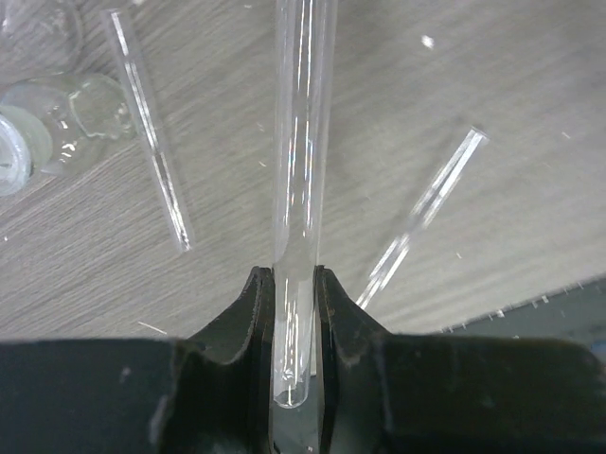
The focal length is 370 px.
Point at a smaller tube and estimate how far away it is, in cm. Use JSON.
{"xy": [116, 21], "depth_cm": 20.1}
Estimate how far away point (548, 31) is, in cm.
18.7
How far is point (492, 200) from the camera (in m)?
0.230
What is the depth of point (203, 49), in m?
0.204
